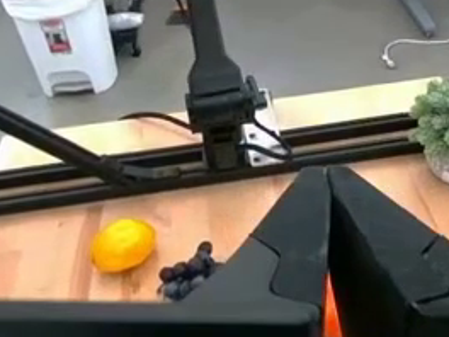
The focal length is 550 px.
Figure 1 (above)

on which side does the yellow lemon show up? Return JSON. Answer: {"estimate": "left"}
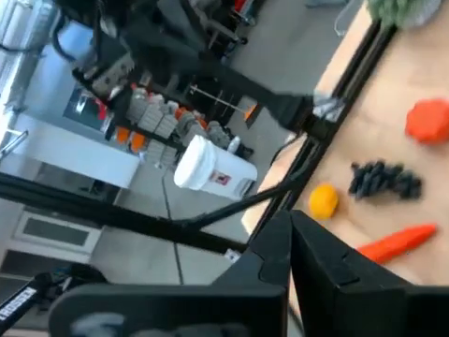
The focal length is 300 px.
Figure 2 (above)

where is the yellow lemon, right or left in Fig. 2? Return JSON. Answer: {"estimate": "right"}
